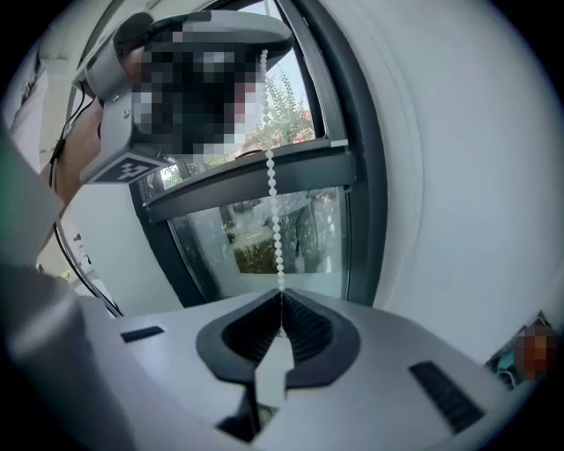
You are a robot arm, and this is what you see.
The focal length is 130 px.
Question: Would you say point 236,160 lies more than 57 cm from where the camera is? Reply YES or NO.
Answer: NO

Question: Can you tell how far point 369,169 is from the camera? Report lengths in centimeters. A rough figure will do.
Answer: 18 cm

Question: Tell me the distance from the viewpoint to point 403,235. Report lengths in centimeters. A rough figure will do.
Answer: 16 cm

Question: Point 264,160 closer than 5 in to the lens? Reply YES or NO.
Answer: NO

